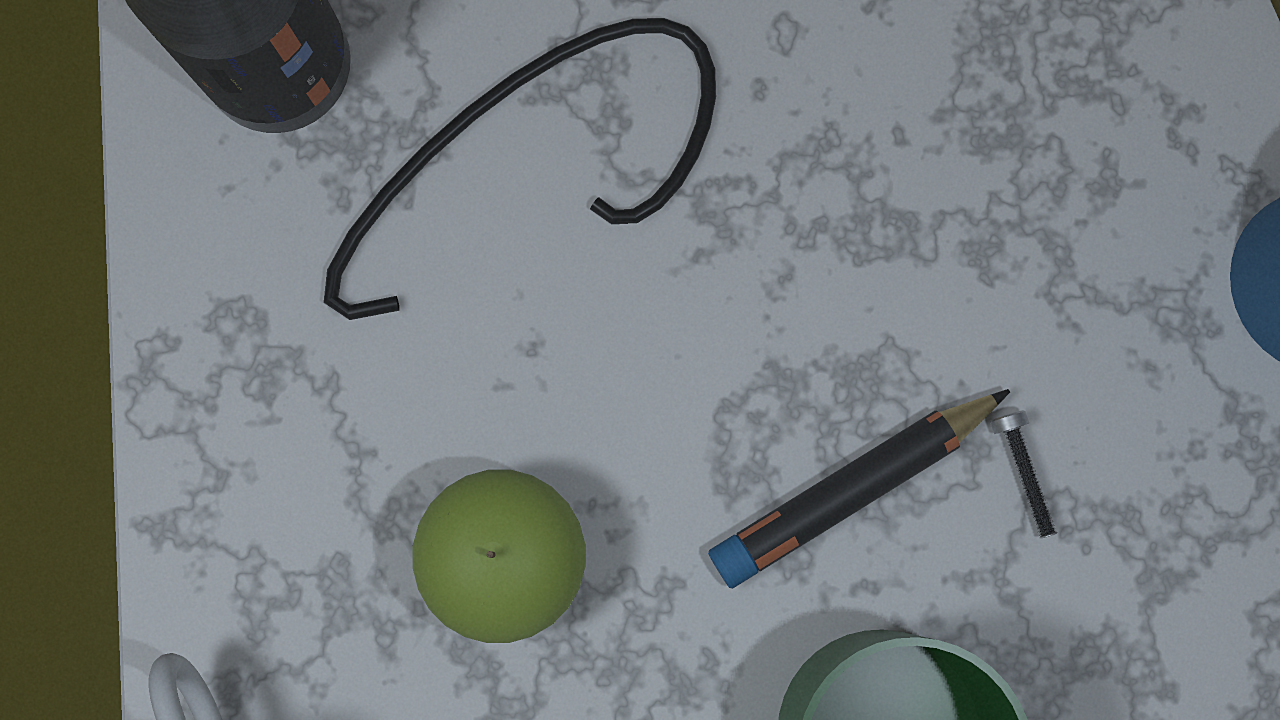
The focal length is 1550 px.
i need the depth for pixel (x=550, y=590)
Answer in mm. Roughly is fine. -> 592 millimetres.
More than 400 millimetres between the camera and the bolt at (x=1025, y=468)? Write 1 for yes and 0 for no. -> 1
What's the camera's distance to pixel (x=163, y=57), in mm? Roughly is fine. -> 677 millimetres.
